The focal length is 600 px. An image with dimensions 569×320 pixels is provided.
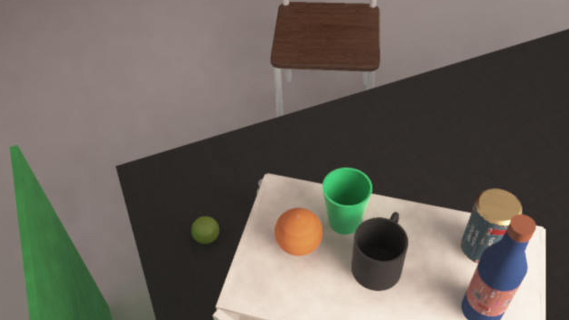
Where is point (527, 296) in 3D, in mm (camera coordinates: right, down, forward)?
(370, 208, 933)

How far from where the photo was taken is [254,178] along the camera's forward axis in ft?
5.470

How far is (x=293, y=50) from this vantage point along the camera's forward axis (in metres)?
2.464

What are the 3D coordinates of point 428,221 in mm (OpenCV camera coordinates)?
(242, 104, 1025)

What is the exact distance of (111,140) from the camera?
9.187 ft

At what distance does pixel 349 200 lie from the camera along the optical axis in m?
1.027

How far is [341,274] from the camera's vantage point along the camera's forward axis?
3.168 feet

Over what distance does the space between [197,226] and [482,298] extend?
2.682 ft

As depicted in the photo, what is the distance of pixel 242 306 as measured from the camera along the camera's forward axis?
0.936 meters

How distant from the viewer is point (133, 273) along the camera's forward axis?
7.702 ft

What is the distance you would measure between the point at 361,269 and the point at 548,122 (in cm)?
110.3

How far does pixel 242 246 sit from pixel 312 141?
78.6 centimetres

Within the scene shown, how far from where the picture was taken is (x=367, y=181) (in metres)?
0.968

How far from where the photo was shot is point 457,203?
1.595m

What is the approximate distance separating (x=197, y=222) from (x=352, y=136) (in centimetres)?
53.3

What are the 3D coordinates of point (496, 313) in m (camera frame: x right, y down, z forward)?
(0.300, 0.218, 0.865)
